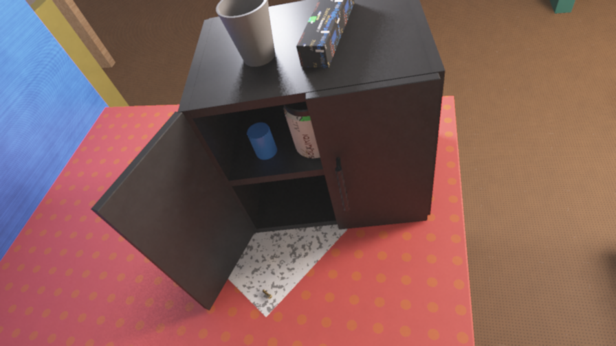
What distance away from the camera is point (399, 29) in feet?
1.991

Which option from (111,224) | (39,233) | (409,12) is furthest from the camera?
(39,233)

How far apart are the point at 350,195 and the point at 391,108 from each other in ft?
0.726

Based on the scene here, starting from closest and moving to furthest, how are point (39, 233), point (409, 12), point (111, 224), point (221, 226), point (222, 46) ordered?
point (111, 224) < point (409, 12) < point (222, 46) < point (221, 226) < point (39, 233)

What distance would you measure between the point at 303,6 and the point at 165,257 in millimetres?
498

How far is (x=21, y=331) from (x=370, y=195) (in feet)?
2.601

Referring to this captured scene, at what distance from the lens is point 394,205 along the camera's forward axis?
2.495 feet

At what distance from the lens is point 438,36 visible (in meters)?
2.448

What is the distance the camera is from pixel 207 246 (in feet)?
2.363

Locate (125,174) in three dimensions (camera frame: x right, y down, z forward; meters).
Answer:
(-0.245, 0.002, 0.522)

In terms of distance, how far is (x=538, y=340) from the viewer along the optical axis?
1322 mm

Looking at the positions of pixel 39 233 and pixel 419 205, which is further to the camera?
pixel 39 233

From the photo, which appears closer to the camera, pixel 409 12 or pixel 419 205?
pixel 409 12

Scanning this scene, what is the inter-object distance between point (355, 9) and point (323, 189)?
1.280ft

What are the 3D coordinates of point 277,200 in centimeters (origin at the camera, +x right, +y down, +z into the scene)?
(-7.0, 6.4, 89.3)

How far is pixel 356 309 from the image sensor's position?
2.380ft

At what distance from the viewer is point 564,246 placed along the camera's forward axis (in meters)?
1.499

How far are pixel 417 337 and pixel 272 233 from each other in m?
0.361

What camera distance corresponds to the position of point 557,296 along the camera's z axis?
139.6cm

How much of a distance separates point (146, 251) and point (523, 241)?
1463mm

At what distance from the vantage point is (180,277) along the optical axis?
669 millimetres

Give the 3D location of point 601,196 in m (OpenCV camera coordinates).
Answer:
(1.205, 0.097, 1.595)

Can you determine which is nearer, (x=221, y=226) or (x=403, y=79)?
(x=403, y=79)
